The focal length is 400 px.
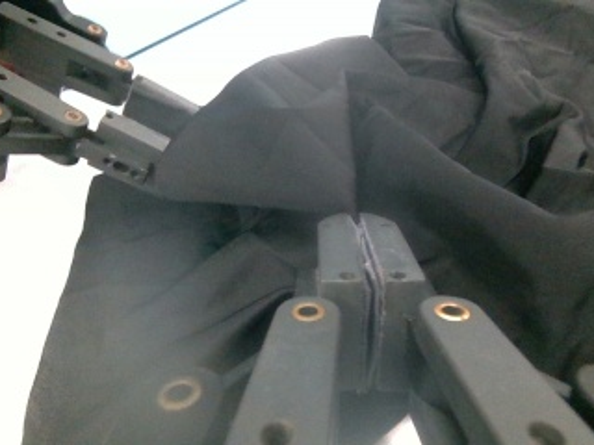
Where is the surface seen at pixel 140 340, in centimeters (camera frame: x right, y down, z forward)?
(-4.8, 3.7, 12.7)

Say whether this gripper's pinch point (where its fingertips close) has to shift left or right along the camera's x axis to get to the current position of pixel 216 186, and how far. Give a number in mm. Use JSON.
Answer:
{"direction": "left", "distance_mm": 44}

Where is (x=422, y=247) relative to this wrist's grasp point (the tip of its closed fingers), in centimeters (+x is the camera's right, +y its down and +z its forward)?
(2.5, -0.1, 1.4)

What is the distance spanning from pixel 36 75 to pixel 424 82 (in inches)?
6.34

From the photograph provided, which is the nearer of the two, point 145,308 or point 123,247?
point 145,308

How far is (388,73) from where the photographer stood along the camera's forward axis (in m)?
0.183

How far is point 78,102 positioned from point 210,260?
0.153 metres

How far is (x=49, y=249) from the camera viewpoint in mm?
175

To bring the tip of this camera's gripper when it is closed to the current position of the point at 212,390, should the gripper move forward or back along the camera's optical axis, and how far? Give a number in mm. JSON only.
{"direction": "back", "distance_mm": 57}

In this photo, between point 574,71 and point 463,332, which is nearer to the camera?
point 463,332

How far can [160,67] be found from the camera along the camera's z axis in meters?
0.248

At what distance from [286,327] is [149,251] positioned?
109 millimetres

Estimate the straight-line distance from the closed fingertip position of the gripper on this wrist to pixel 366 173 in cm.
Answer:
4.7

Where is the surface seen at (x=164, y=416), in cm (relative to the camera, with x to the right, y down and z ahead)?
(-1.7, 2.4, 5.1)

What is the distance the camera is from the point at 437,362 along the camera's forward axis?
0.197 feet

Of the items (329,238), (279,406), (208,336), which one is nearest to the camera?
(279,406)

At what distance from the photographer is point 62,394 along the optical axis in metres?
0.113

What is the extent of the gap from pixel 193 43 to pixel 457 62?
16.2 centimetres

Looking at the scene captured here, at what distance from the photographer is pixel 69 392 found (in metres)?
0.113

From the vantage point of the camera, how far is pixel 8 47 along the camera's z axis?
0.158m

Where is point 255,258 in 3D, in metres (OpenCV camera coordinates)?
(-0.015, 0.013, 0.144)

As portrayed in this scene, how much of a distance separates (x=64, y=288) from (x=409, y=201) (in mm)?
129

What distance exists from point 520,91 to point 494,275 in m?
0.085

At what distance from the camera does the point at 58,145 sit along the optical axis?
13.5 centimetres

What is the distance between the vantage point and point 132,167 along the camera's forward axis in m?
0.147

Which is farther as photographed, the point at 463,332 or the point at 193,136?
the point at 193,136

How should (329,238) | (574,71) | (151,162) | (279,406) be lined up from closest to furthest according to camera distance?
(279,406) < (329,238) < (151,162) < (574,71)
